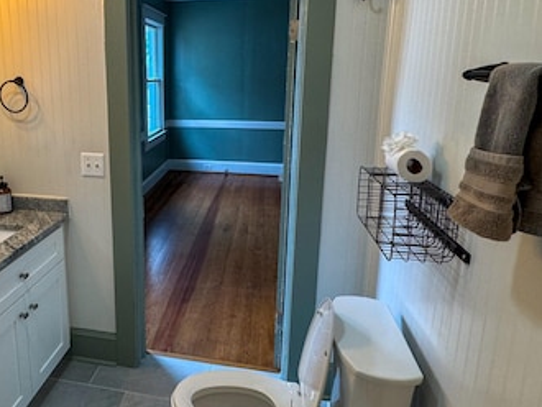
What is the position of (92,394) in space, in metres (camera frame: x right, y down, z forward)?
(-0.90, 0.95, 2.03)

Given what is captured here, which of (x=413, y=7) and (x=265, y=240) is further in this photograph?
(x=265, y=240)

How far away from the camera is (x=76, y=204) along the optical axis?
1.99 m

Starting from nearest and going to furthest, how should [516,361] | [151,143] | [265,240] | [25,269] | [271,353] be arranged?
[516,361]
[25,269]
[271,353]
[265,240]
[151,143]

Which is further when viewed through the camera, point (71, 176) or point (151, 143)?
point (151, 143)

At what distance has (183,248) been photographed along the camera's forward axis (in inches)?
146

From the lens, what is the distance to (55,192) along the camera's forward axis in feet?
6.46

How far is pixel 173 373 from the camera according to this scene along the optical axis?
227 cm

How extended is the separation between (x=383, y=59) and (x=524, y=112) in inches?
45.3

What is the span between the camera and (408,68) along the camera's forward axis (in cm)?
165

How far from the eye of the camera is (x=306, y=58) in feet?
5.92

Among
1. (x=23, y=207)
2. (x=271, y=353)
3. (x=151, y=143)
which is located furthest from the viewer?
(x=151, y=143)

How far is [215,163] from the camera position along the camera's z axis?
20.7 feet

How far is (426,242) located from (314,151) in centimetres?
65

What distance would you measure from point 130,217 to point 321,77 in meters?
1.10

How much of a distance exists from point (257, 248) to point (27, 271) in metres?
2.37

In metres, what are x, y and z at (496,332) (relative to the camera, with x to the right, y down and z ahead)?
(0.45, 0.26, 1.08)

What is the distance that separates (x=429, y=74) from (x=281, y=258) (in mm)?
1151

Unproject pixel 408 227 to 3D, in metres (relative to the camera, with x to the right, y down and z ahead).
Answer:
(0.40, 0.06, 1.48)

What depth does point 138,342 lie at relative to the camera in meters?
2.26

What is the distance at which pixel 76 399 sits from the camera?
78.2 inches

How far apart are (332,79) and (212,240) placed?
7.92 ft
